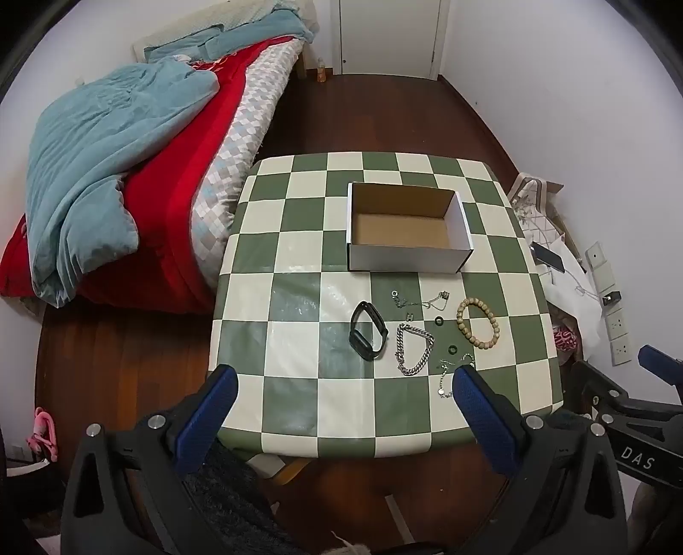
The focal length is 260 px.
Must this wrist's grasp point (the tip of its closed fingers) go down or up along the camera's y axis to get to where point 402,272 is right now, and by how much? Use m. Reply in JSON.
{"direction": "up", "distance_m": 0.060}

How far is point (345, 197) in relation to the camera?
0.456m

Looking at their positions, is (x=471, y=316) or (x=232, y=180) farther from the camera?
(x=232, y=180)

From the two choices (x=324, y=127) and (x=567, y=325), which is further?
(x=324, y=127)

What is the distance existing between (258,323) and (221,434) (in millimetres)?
171

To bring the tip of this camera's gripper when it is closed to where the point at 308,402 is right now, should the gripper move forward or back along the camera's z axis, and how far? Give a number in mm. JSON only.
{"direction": "forward", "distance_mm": 183}

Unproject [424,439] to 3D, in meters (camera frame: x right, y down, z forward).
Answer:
(0.105, 0.195, 0.289)

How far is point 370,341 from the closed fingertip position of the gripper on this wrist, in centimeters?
22.2

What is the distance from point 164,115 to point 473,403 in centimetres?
85.0

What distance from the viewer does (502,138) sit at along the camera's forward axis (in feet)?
3.593

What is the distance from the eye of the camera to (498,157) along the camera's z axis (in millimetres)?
1169

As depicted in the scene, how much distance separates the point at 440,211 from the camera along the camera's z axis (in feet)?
1.374

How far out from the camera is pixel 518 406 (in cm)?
29.7

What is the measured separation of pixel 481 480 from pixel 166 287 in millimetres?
1044

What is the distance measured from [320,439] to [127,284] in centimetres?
60.8

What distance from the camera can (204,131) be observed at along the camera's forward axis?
20.50 inches

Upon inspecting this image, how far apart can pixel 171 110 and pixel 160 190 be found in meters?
0.322

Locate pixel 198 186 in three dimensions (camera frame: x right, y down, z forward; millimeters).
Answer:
(-294, -207, 440)

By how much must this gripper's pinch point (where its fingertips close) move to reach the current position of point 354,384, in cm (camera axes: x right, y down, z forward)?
(1.4, 8.8, 19.3)

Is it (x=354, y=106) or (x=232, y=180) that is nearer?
(x=232, y=180)

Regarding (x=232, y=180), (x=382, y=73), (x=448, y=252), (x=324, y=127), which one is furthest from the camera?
(x=382, y=73)

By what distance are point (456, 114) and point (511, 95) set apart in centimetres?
55.8

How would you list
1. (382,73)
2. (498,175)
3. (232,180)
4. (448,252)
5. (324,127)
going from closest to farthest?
(448,252)
(232,180)
(498,175)
(324,127)
(382,73)

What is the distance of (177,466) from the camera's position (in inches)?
2.04

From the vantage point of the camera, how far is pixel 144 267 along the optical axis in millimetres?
464

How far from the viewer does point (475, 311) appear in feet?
1.183

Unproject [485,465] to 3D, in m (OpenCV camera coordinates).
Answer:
(0.449, 0.555, 0.596)
